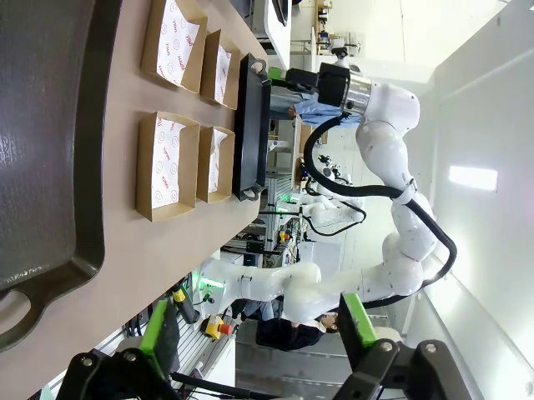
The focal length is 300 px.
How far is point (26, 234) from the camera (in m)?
0.202
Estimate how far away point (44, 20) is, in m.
0.178
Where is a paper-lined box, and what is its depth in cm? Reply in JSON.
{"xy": [168, 143], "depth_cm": 43.9}
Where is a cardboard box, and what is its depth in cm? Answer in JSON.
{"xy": [160, 31], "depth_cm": 33.4}
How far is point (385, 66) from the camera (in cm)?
387.1
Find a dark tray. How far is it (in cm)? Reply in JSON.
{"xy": [253, 160], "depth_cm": 91.2}
